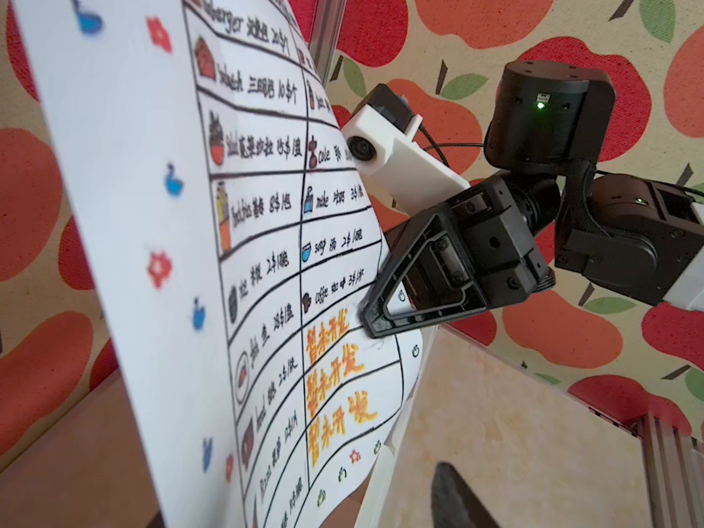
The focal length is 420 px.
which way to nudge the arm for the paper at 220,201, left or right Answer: left
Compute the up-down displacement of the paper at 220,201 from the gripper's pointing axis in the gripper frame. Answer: 5.6 cm up
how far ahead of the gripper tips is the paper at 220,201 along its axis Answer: about 1.9 cm
